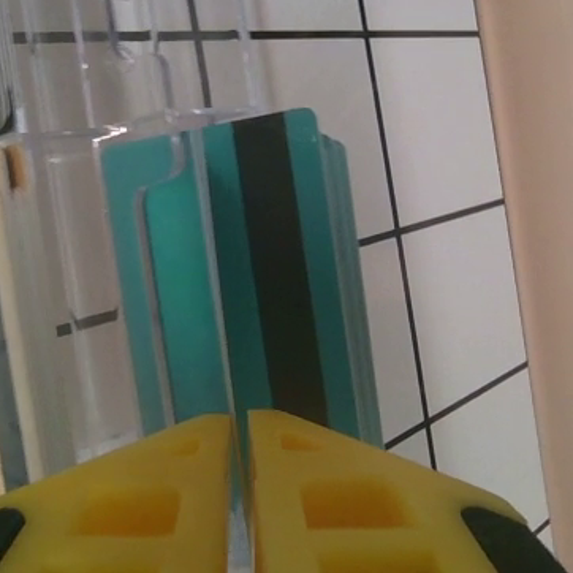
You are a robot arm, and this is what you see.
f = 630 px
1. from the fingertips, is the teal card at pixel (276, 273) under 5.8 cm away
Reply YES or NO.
YES.
